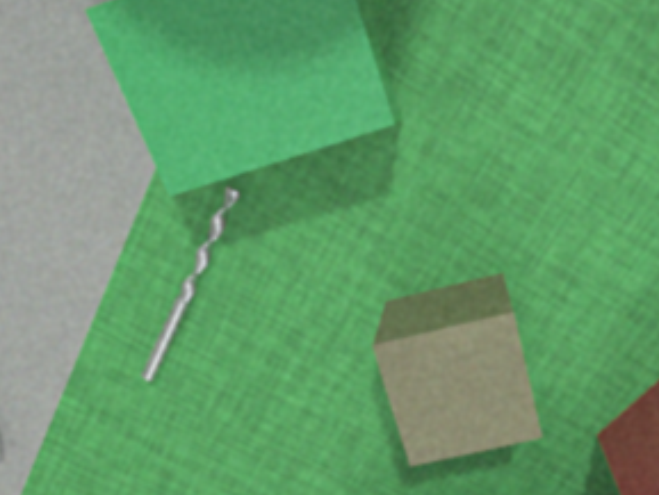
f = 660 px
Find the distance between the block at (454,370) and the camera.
15.7 cm.
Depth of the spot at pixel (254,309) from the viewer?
20.1 cm.
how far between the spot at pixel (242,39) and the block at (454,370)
8.8 cm.
